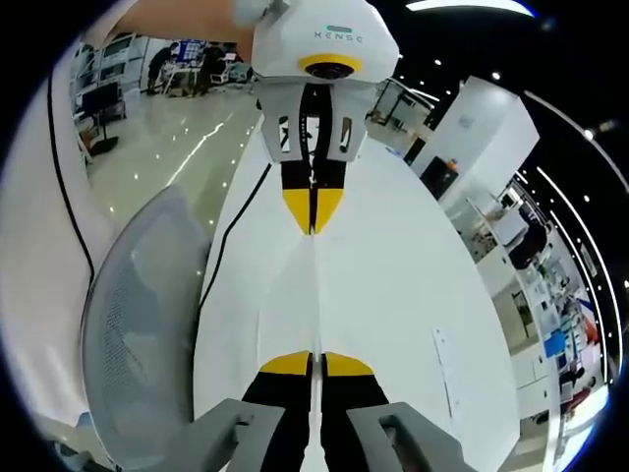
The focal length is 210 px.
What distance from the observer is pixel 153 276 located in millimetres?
258

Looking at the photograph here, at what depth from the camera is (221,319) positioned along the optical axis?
0.33 meters

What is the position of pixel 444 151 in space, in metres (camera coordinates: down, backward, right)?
(-1.446, -2.276, 1.839)

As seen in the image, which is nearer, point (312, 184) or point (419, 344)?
point (312, 184)

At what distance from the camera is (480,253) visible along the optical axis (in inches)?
91.66

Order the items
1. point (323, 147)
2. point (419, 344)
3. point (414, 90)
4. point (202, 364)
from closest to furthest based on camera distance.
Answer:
point (323, 147) < point (202, 364) < point (419, 344) < point (414, 90)

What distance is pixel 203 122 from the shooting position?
278.1cm

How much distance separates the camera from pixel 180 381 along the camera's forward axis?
231mm

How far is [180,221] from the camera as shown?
33.7 centimetres

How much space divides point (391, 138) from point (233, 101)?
4236 mm

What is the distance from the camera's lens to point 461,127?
197.4 centimetres

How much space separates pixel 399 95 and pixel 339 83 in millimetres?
6637

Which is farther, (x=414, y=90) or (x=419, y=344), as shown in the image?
(x=414, y=90)

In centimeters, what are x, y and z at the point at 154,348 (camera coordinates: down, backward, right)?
(13.9, -21.2, -23.4)

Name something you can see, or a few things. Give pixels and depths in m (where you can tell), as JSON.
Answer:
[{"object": "small white strip", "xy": [447, 380], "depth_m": 0.402}, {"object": "grey mesh chair", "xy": [139, 324]}, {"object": "table", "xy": [393, 296], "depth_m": 0.516}]

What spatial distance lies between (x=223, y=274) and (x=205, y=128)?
3.55 meters

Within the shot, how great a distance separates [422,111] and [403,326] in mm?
5974

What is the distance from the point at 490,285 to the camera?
1664 mm
